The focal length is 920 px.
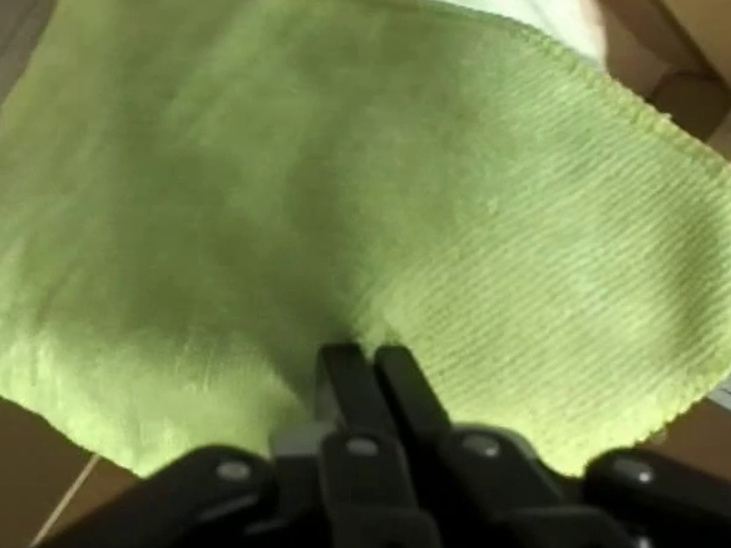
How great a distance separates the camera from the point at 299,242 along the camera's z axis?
0.183m

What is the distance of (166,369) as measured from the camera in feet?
0.610

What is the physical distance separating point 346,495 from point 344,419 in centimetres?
2.7

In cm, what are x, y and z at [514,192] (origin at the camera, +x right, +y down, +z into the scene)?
(2.7, -1.5, 17.9)

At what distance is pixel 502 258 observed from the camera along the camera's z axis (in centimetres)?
17.7

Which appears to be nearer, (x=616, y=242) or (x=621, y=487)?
(x=621, y=487)

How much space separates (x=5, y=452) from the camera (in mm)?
390

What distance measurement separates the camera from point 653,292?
0.179 meters

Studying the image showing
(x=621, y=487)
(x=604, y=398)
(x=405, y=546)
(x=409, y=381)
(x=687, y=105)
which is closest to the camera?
(x=405, y=546)

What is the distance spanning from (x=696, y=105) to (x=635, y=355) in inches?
22.50

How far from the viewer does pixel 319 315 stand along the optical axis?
178mm

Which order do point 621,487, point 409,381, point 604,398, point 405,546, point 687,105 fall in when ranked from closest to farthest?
1. point 405,546
2. point 621,487
3. point 409,381
4. point 604,398
5. point 687,105

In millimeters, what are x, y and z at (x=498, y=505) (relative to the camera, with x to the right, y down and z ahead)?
(16, 28, 115)

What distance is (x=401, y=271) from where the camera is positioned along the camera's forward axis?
0.175 meters

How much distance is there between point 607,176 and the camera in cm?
18.1

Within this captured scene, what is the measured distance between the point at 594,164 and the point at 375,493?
3.53 inches

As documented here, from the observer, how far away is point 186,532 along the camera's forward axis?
10.5 centimetres

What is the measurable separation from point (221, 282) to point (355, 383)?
0.047 m

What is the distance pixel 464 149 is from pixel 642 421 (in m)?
0.059

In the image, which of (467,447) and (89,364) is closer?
(467,447)

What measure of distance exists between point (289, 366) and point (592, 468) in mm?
67

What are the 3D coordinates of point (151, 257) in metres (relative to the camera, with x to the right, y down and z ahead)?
(-0.046, -0.004, 0.193)
